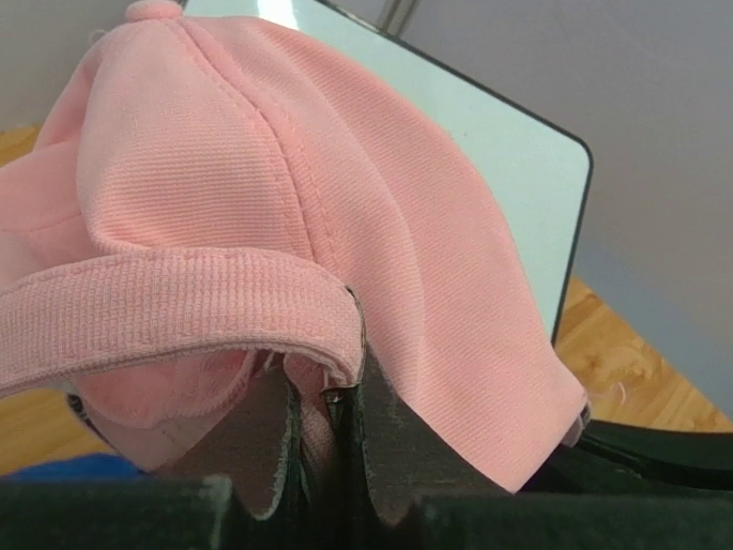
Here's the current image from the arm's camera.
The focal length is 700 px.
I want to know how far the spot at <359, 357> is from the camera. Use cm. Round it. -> It's 12 centimetres away.
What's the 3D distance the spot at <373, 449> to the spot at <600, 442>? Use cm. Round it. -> Approximately 19 centimetres.
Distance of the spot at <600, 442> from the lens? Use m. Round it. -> It's about 0.25 metres away.
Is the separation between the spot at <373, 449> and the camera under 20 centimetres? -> Yes.
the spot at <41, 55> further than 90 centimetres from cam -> No.
